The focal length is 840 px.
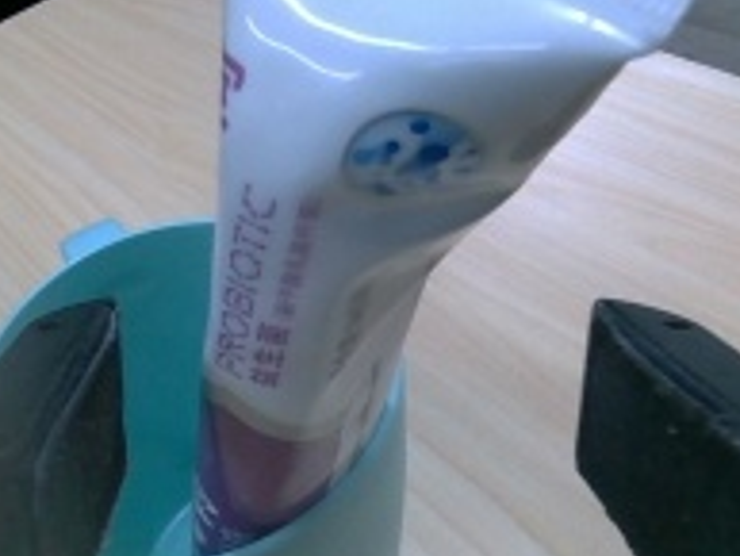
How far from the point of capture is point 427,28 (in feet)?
0.24

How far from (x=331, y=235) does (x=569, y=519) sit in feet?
0.59

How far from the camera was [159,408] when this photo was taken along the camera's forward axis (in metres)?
0.22

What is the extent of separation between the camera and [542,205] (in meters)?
0.33

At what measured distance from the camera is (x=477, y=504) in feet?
0.80

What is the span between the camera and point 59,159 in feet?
1.27

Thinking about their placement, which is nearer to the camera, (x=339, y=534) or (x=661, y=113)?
(x=339, y=534)

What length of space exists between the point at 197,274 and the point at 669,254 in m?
0.18

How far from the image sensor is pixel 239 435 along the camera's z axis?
113mm

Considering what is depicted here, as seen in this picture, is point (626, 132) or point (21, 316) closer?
point (21, 316)

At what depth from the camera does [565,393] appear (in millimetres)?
269

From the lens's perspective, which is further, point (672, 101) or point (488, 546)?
point (672, 101)

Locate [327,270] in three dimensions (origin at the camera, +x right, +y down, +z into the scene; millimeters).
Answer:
(-5, -1, 89)

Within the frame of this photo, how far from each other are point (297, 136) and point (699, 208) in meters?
0.28

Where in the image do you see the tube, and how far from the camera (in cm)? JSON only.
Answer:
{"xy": [389, 174], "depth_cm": 7.9}

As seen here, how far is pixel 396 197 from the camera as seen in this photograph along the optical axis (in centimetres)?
8.2

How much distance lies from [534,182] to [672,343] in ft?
0.84

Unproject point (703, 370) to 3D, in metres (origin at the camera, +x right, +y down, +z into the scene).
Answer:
(0.033, 0.009, 0.087)
